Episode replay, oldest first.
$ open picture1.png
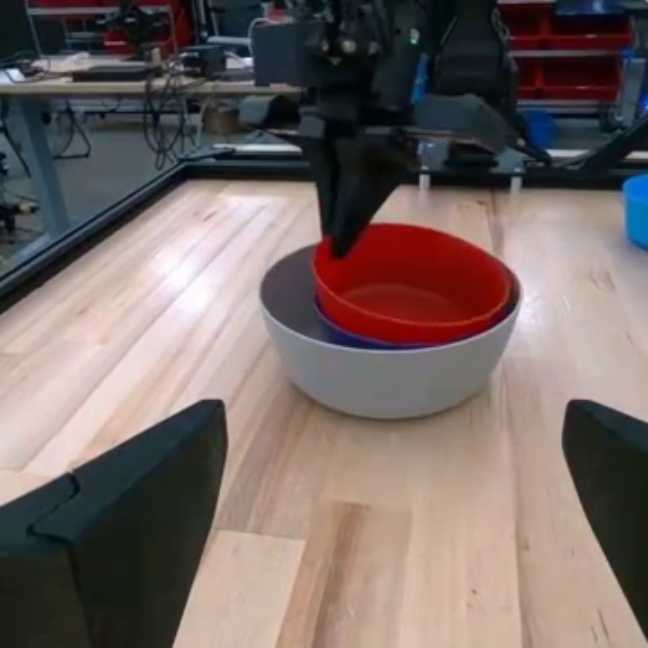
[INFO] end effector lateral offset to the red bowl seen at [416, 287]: Right by 3.6 centimeters
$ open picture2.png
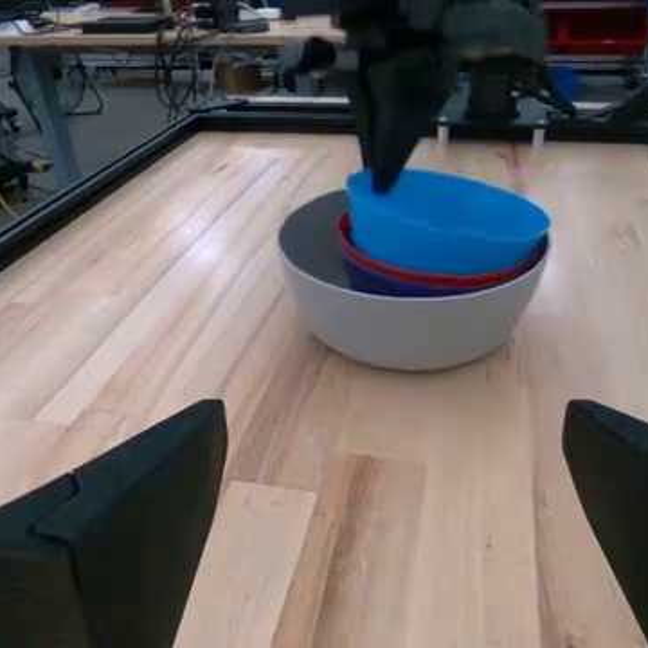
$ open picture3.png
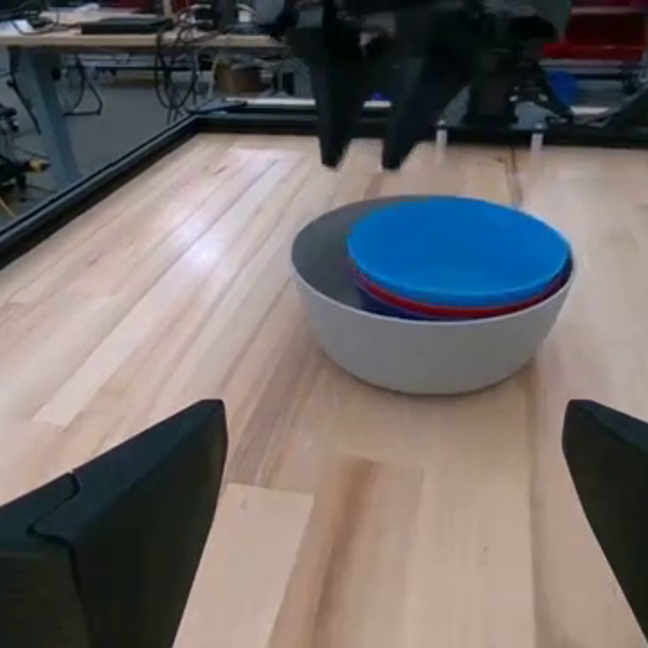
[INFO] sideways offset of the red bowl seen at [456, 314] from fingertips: Right by 4.1 centimeters
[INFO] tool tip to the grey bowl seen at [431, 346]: 17.3 centimeters
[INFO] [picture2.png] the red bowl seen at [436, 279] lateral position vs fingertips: Right by 3.5 centimeters
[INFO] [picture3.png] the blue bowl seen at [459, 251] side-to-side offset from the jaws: Right by 5.7 centimeters
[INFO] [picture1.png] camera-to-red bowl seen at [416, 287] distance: 39.5 centimeters
